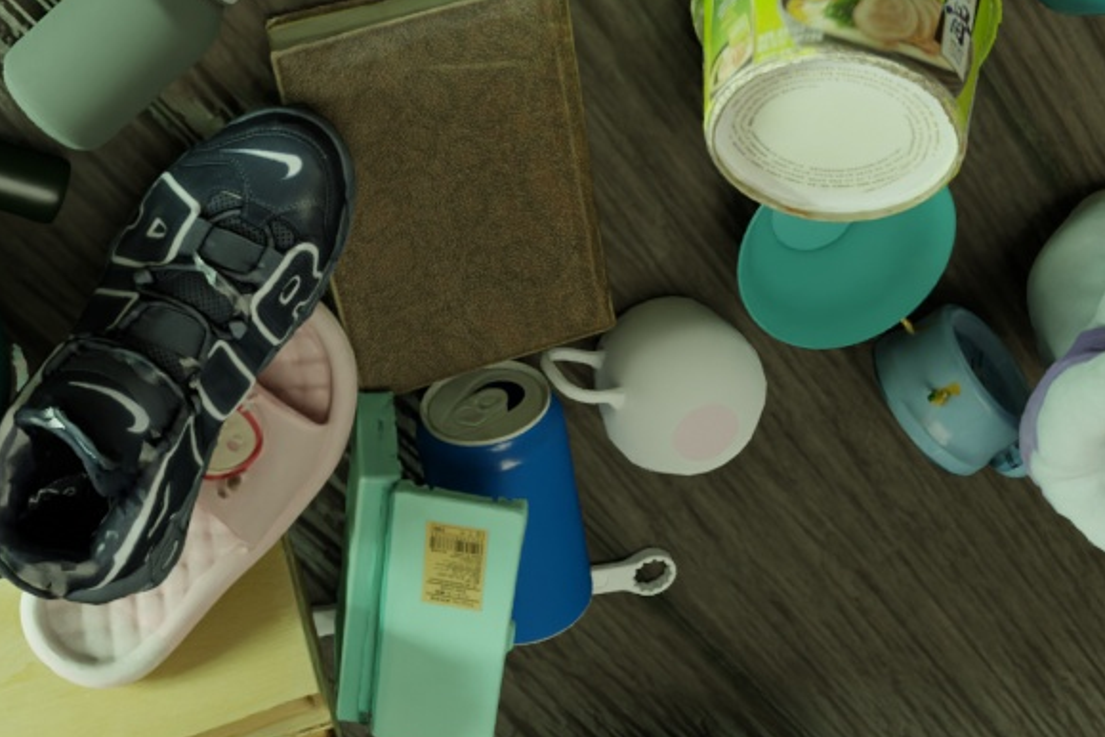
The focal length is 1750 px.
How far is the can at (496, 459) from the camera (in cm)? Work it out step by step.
Edges: (480, 367), (528, 644)
Real size parallel to the image plane ≈ 15.2 cm
Size in the image = √((528 - 480)² + (644 - 367)²) = 281 px
Depth = focal length · real size / size in the image = 1750 · 15.2 / 281 = 94.7 cm
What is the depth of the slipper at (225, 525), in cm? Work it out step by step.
Edges: (45, 667), (354, 360)
Real size parallel to the image plane ≈ 21.4 cm
Size in the image = √((354 - 45)² + (667 - 360)²) = 436 px
Depth = focal length · real size / size in the image = 1750 · 21.4 / 436 = 85.9 cm
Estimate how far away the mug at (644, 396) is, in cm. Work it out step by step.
Edges: (542, 355), (767, 396)
Real size parallel to the image plane ≈ 12.2 cm
Size in the image = √((767 - 542)² + (396 - 355)²) = 229 px
Depth = focal length · real size / size in the image = 1750 · 12.2 / 229 = 93.2 cm
